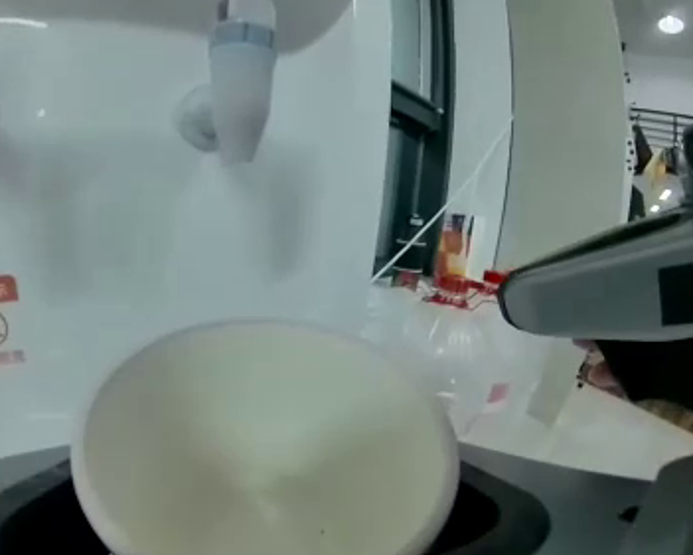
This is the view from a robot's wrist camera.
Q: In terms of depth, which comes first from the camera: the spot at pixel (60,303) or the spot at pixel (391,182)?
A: spot at pixel (60,303)
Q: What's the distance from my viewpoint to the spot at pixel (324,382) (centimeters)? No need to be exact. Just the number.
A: 10
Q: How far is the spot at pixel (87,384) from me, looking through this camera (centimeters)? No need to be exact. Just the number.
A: 10
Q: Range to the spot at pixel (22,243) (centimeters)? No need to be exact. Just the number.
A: 7
